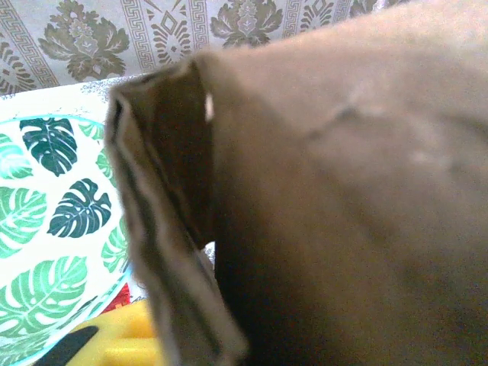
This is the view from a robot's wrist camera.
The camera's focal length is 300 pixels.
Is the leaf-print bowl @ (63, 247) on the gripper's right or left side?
Left
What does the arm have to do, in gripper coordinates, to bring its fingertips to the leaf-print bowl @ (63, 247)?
10.6 cm left / 3.4 cm down / 6.5 cm forward
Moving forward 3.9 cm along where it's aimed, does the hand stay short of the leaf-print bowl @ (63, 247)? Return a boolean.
True
